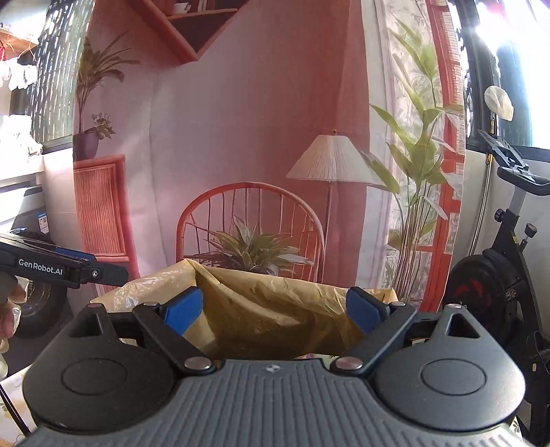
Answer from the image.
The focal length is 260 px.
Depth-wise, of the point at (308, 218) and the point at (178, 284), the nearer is the point at (178, 284).
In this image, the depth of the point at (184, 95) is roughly fifty-six centimetres.
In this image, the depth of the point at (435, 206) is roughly sixty-nine centimetres.
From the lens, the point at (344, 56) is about fifty-five centimetres away.
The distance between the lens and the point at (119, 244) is sixty-three centimetres.
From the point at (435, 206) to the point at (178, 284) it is seventy-five centimetres.
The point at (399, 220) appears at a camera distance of seventy centimetres.
